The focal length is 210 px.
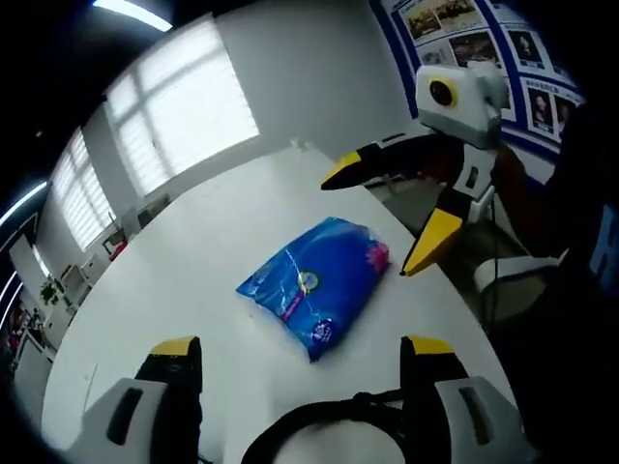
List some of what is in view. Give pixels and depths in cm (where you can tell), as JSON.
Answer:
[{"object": "coiled black cable", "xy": [329, 430]}, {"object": "white table", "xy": [193, 261], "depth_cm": 36.2}, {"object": "blue plastic packet", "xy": [311, 280], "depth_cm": 16.4}]

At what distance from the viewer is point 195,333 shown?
0.679 ft

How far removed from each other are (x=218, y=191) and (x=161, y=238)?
13.85 inches

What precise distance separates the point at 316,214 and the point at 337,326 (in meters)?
0.239

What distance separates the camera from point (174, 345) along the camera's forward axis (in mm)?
80

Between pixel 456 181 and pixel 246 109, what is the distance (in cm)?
209.1

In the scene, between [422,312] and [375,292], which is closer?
[422,312]

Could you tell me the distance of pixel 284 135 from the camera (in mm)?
1788

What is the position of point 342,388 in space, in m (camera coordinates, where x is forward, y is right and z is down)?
(0.123, 0.027, 0.106)

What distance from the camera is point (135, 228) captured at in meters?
1.579

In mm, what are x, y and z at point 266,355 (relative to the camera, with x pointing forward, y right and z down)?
(165, -36, 100)

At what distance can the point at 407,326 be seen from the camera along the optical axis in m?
0.147

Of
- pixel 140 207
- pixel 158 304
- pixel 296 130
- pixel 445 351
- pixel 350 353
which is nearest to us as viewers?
pixel 445 351

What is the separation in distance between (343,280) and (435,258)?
7.9 centimetres

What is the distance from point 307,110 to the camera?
1.655m

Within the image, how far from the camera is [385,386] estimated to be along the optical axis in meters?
0.114

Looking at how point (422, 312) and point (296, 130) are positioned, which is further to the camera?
point (296, 130)

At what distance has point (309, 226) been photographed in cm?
32.8
